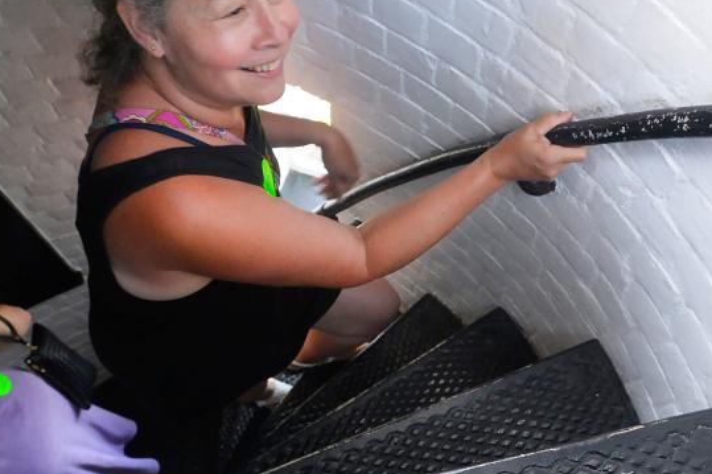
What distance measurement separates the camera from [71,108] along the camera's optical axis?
2.95 m

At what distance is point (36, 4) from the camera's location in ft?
8.16

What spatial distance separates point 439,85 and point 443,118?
15 centimetres

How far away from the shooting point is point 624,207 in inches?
69.5

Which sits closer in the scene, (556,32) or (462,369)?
(556,32)

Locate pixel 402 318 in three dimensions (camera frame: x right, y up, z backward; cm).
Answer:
(20, -35, -326)

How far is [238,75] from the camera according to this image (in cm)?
161

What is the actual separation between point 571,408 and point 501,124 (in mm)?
811

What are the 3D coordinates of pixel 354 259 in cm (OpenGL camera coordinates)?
(0, -5, -163)

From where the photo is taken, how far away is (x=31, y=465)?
1.98m

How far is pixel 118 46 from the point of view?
1764 mm

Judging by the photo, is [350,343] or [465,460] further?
[350,343]

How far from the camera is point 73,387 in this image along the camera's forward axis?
214cm

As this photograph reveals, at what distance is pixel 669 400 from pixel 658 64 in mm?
971

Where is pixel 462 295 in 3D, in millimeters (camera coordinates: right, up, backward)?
(457, -247, -3245)

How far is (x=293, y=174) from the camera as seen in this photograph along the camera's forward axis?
165 inches

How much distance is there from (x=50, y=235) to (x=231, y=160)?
7.27 ft

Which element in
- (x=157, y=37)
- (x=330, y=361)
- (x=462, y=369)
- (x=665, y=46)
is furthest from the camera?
(x=330, y=361)

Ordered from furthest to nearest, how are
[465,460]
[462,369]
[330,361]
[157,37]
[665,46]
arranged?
[330,361] → [462,369] → [465,460] → [157,37] → [665,46]

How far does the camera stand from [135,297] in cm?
186

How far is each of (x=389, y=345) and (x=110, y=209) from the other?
179 cm

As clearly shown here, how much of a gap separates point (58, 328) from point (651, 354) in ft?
10.2

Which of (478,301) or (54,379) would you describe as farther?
(478,301)
